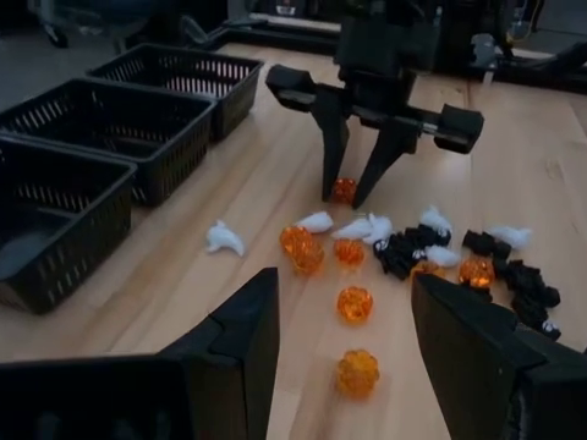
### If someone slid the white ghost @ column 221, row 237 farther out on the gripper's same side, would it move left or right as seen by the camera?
left

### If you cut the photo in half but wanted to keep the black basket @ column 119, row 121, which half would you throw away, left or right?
right

